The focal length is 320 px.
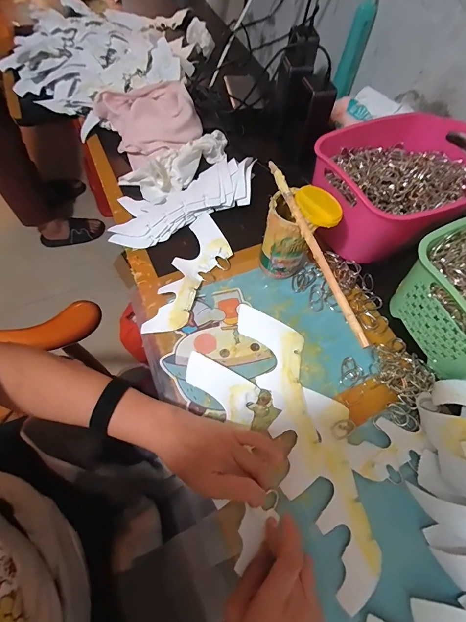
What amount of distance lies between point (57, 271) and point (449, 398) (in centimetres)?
144.4

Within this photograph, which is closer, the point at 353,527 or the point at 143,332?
the point at 353,527

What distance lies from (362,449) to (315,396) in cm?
8.0

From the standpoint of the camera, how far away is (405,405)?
0.407 meters

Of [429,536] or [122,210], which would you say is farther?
[122,210]

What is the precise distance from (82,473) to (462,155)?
2.547 feet

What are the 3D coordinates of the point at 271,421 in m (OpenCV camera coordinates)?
(0.048, 0.137, 0.394)

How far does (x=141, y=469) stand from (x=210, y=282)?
311 millimetres

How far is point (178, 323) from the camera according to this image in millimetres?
440

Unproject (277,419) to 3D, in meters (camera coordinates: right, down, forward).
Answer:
(0.055, 0.134, 0.393)

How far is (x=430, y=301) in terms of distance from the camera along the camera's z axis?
0.392 meters

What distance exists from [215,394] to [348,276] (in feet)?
0.898

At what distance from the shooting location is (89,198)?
154.3 centimetres

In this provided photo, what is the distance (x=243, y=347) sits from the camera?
1.435 feet

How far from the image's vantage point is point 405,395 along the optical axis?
0.412 meters

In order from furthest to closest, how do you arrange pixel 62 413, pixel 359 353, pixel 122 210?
1. pixel 122 210
2. pixel 359 353
3. pixel 62 413

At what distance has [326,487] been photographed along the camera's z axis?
1.176ft

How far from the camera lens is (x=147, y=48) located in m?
0.664

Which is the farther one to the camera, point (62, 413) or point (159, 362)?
point (159, 362)

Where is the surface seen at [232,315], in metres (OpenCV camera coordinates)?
(0.000, 0.006, 0.458)

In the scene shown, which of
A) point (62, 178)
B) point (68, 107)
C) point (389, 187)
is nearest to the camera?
point (389, 187)

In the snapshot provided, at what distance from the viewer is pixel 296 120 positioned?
59.2cm

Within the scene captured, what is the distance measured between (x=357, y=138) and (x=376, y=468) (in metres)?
0.487
